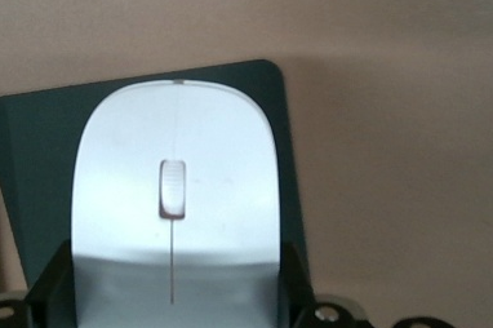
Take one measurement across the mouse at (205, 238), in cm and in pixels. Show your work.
Real span: about 5.4 cm
Edges: (71, 238), (279, 238)
Apparent span = 279 - 71 = 208 px
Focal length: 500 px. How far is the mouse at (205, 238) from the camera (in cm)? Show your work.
Distance from the camera = focal length * real span / apparent span = 500 * 5.4 / 208 = 13.0 cm
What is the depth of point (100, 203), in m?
0.13
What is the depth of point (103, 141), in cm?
13.0
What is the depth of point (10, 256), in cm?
28.6
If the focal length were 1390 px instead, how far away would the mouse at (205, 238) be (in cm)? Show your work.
Distance from the camera = focal length * real span / apparent span = 1390 * 5.4 / 208 = 36.1 cm
